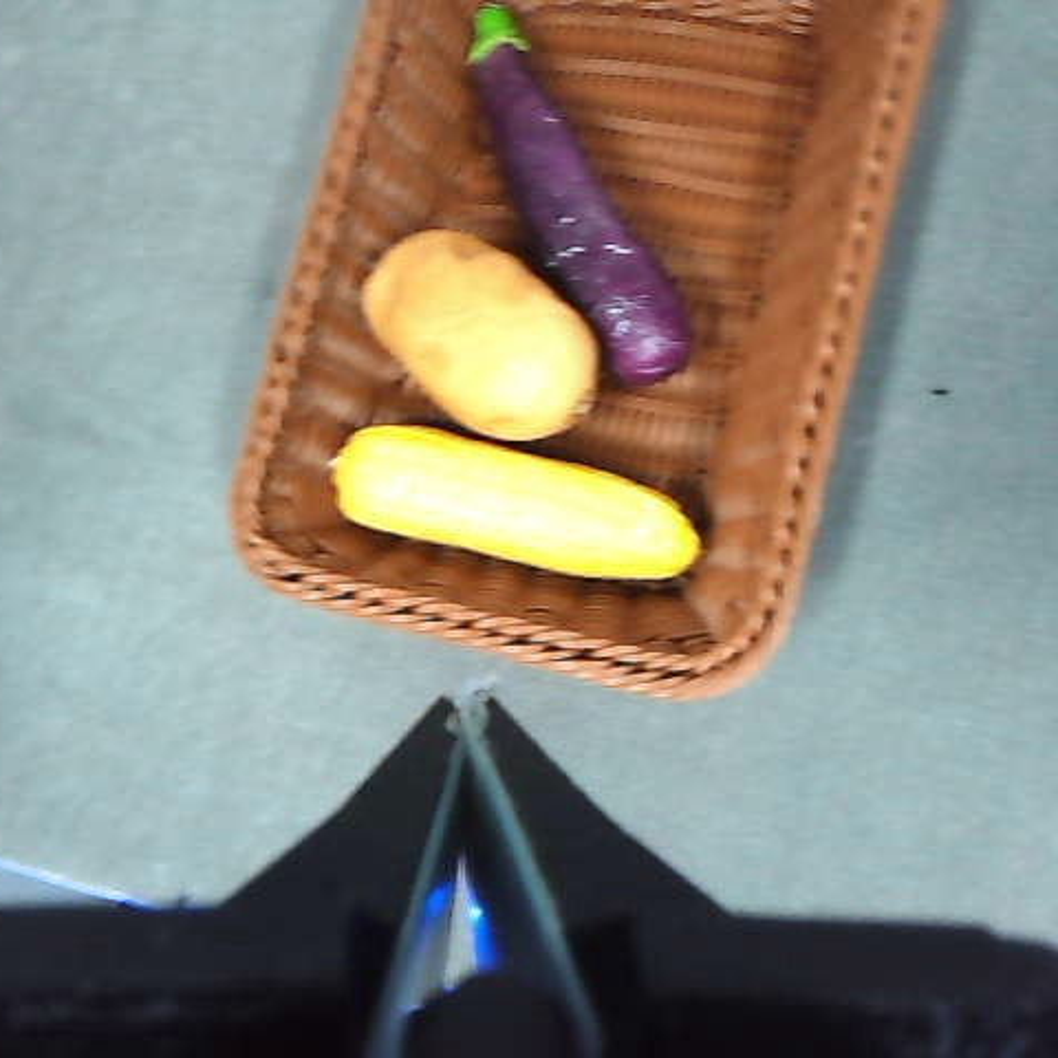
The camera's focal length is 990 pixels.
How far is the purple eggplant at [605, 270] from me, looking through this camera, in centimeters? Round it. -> About 34 centimeters.
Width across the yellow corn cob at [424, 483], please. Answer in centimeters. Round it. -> Best guess: 4 centimeters.
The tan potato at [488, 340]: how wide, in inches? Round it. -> Around 2 inches across.
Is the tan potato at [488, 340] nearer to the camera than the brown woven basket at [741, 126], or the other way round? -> Closer: the tan potato
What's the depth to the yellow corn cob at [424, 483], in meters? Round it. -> That's 0.34 meters.
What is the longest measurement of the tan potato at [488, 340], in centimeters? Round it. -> I'd guess 9 centimeters.
